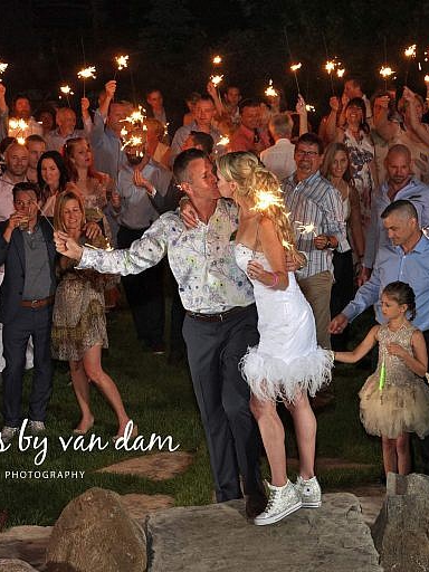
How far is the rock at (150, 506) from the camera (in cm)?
732.4
